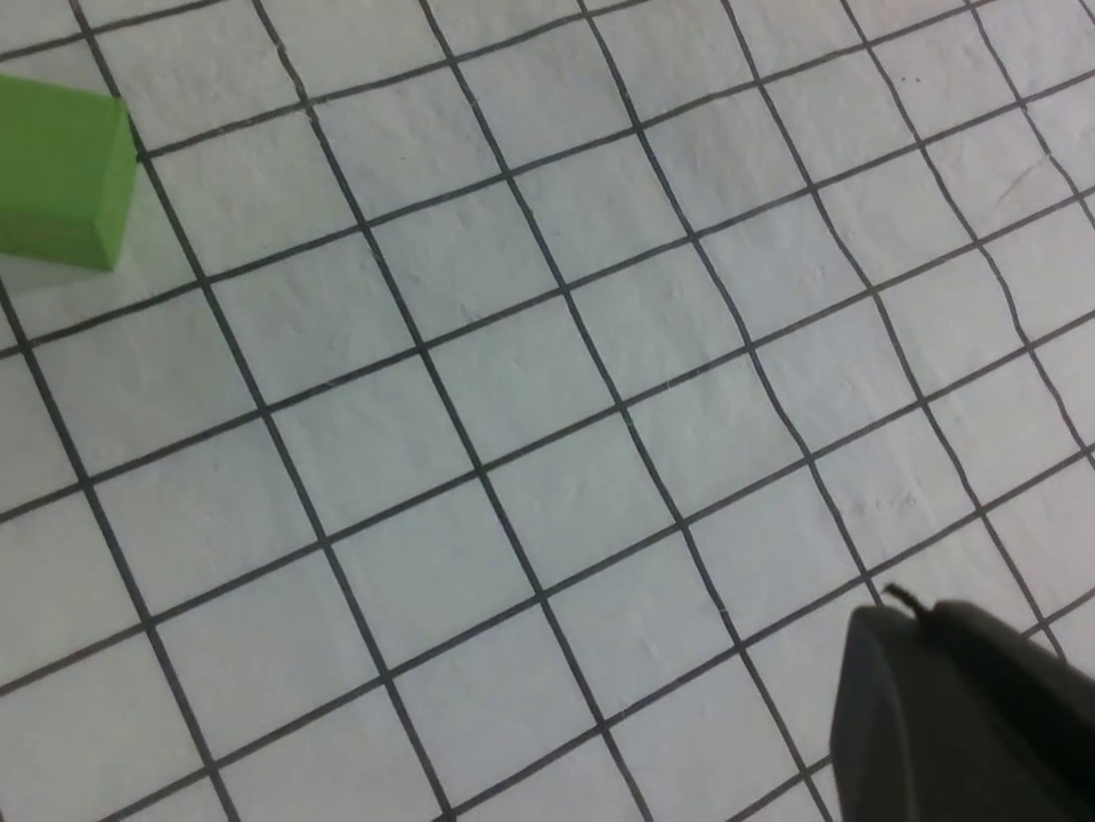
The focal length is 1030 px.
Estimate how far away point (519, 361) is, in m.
0.302
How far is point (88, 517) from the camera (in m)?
0.264
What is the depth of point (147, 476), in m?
0.270
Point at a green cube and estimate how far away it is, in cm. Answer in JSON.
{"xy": [42, 169], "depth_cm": 24.7}
